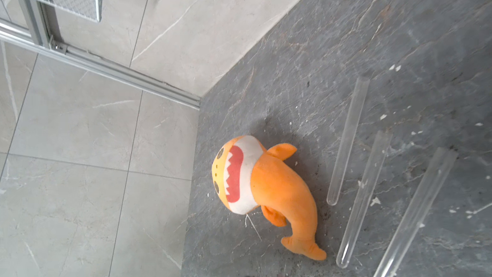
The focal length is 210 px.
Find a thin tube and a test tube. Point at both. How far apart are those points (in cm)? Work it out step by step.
Thin tube: at (440, 165), depth ≈ 19.1 cm
Test tube: at (383, 137), depth ≈ 23.6 cm
Offset in the image plane ≈ 4.0 cm
Depth offset = 23.6 − 19.1 = 4.5 cm
Total distance = √(offset in the image plane² + depth offset²) = √(4.0² + 4.5²) = 6.0 cm
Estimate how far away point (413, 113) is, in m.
0.216
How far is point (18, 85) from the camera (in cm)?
53.8
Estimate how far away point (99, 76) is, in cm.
64.6
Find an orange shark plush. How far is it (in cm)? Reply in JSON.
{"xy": [254, 181], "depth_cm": 29.6}
